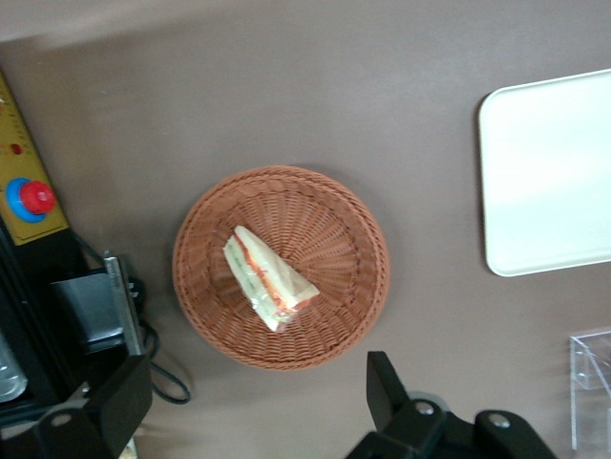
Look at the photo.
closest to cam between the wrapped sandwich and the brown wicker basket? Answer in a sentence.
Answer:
Of the brown wicker basket and the wrapped sandwich, the one nearer the lens is the wrapped sandwich.
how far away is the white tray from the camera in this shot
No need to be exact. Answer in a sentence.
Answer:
From where the picture was taken, the white tray is about 50 cm away.
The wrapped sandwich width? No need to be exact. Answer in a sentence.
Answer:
A gripper closing on the wrapped sandwich needs an opening of about 7 cm.
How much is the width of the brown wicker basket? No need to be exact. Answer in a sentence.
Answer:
To fit around the brown wicker basket, the fingers should spread 29 cm.
